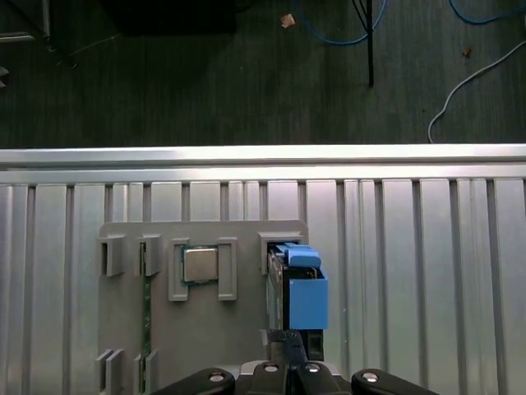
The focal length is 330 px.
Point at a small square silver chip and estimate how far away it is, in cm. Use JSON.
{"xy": [200, 263], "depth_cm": 31.0}
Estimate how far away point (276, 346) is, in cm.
15.2
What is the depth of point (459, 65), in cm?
120.2
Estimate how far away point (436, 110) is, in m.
1.180
